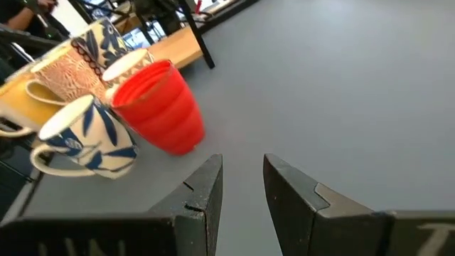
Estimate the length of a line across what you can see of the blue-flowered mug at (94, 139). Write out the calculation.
Real size ≈ 11.2 cm
Opposite edges: (57, 175), (116, 119)
Apparent size = √((116 − 57)² + (175 − 119)²) = 81 px
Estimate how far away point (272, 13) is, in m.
0.518
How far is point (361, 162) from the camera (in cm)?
20.9
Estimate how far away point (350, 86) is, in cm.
27.7
